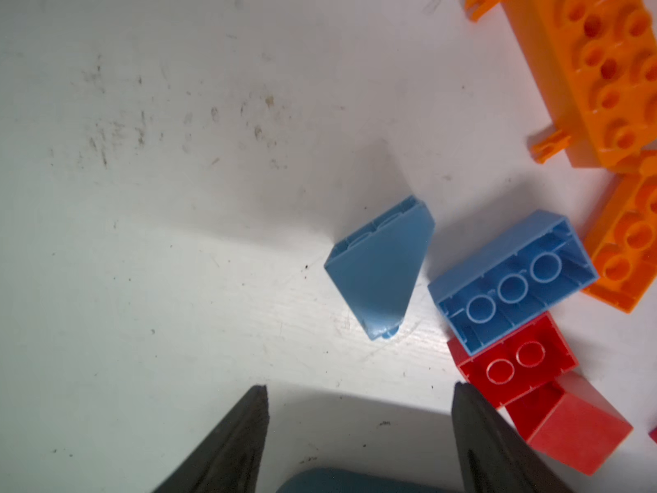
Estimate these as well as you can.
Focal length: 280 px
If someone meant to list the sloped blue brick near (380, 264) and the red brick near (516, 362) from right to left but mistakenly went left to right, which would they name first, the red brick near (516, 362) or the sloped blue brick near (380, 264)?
the sloped blue brick
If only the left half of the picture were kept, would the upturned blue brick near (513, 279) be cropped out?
yes
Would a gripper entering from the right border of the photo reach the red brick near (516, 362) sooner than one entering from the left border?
yes
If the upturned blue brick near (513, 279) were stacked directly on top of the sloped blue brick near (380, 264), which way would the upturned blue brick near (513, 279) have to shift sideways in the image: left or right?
left
